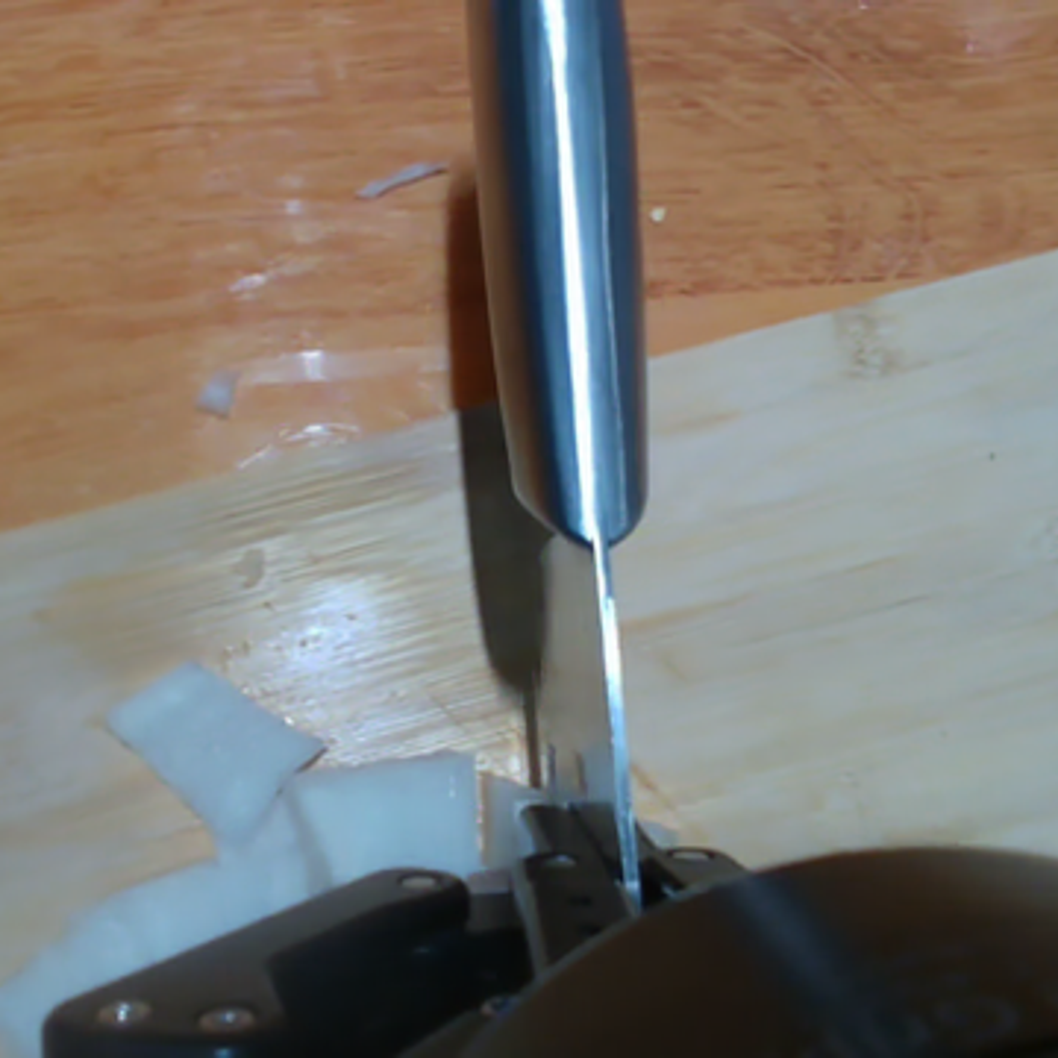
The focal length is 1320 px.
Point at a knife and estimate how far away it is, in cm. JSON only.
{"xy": [556, 171], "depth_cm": 17.5}
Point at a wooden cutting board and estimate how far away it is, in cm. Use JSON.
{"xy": [950, 553], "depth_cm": 27.9}
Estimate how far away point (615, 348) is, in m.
0.18
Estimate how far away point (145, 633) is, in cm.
27.9
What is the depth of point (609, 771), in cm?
17.0
